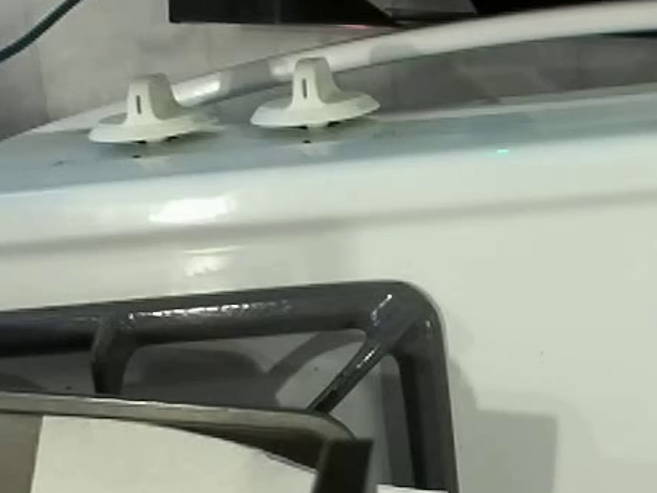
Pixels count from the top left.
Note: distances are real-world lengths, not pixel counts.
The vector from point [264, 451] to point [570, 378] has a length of 12.7 centimeters.
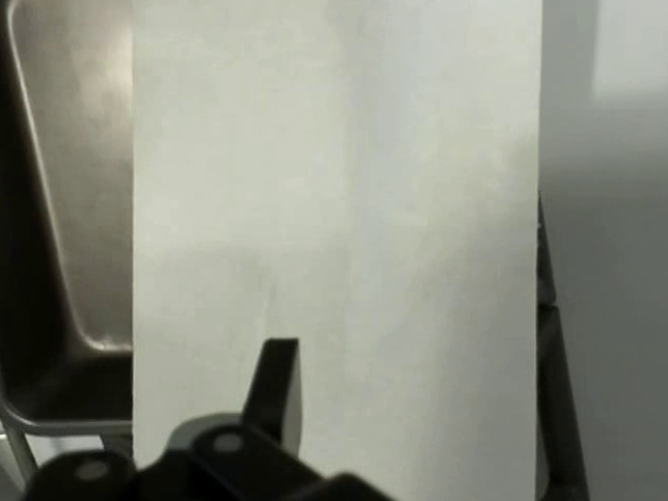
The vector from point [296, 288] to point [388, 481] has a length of 9.5 centimeters.
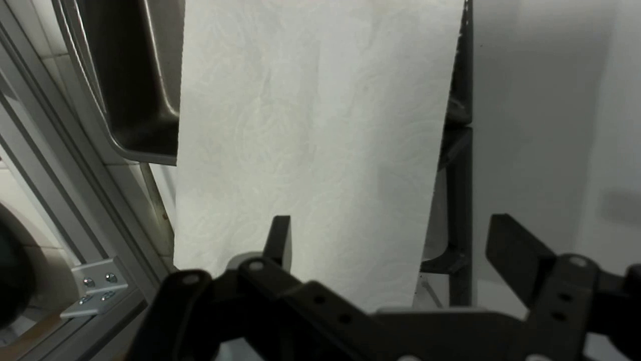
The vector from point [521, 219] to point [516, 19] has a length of 15.3 centimeters.
